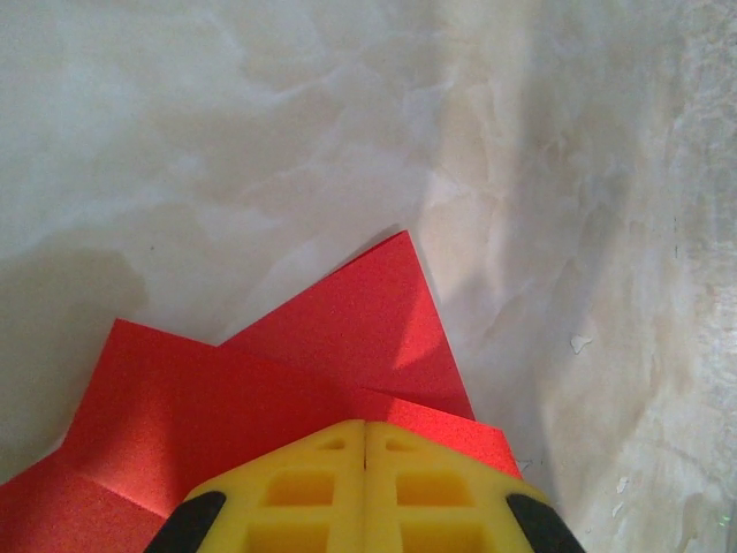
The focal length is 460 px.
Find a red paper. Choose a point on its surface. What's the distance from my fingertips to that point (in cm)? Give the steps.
Where the fingertips would meet: at (364, 445), depth ≈ 9.4 cm
Red paper: at (364, 327), depth ≈ 9.4 cm
Forward = object depth − fingertip depth = 9.4 − 9.4 = 0.0 cm
Right of the fingertips ≈ 0.0 cm
Down from the fingertips ≈ -2.4 cm
Straight-line distance = √(forward² + right² + down²) = √(0.0² + 0.0² + (-2.4)²) = 2.4 cm
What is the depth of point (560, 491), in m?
0.154
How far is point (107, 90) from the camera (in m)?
0.068
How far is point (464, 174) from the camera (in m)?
0.122
